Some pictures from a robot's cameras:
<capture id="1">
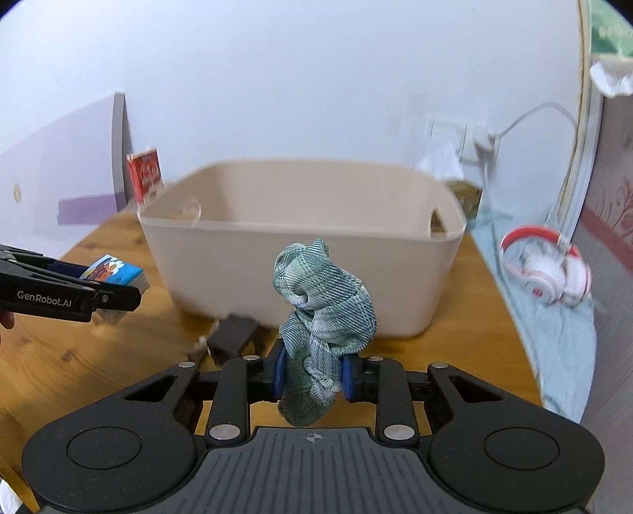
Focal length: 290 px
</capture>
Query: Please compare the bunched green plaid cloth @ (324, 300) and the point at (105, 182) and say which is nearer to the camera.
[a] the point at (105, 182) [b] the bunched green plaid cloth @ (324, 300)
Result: b
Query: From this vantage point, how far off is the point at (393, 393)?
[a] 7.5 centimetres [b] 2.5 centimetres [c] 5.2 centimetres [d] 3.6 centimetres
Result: a
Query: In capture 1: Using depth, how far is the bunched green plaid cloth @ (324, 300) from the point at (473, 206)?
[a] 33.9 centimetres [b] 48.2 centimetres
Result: b
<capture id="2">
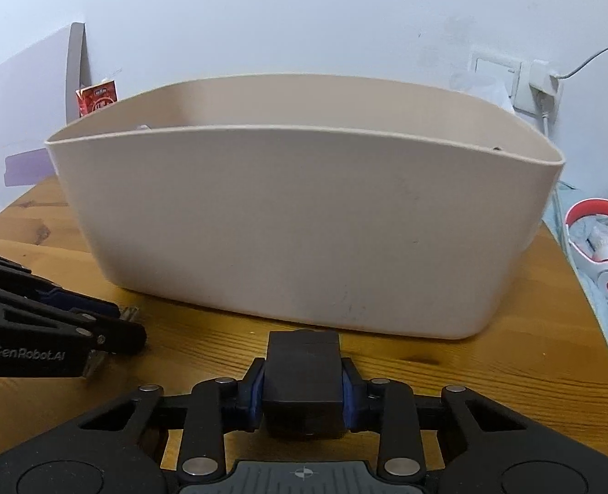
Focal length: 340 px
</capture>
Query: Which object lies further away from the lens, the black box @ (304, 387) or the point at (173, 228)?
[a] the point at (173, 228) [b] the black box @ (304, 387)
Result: a
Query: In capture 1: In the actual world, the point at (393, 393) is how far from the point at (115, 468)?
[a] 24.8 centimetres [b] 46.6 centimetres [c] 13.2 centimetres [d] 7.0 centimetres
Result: d
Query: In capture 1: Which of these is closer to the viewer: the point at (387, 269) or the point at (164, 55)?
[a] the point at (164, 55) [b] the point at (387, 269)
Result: b
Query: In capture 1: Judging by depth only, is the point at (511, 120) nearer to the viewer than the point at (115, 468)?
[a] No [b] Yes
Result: a
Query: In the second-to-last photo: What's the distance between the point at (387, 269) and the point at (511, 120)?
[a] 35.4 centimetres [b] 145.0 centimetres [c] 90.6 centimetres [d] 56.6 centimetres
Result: d
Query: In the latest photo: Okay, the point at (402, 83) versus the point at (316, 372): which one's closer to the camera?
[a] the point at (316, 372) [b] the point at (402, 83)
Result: a
